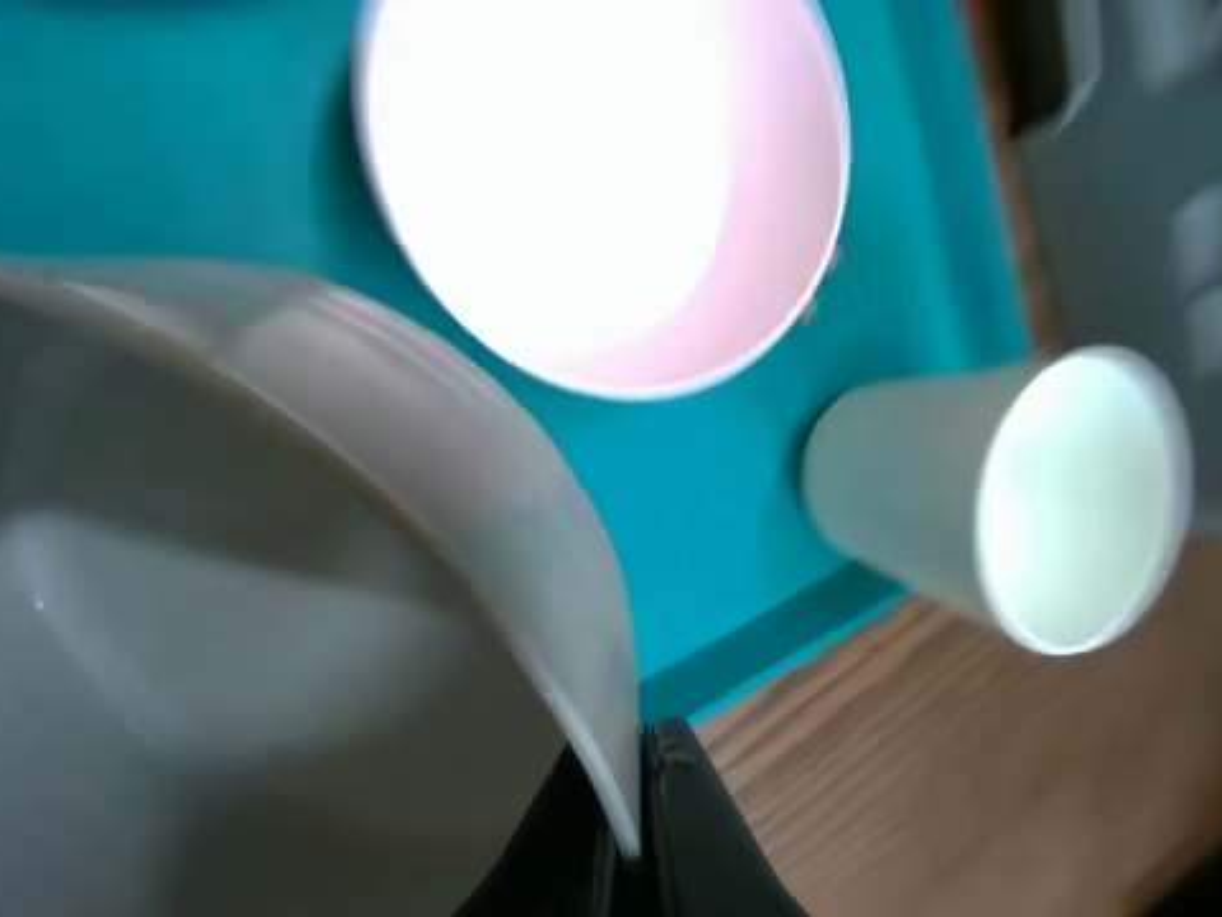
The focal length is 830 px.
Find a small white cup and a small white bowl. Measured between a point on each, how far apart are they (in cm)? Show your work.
Small white cup: pixel (1032, 518), depth ≈ 24.3 cm
Small white bowl: pixel (609, 138), depth ≈ 23.0 cm
Offset in the image plane ≈ 16.3 cm
Depth offset = 24.3 − 23.0 = 1.3 cm
Straight-line distance = √(offset in the image plane² + depth offset²) = √(16.3² + 1.3²) = 16.4 cm
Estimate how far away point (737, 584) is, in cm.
26.9
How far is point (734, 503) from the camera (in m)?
0.266
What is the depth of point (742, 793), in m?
0.283
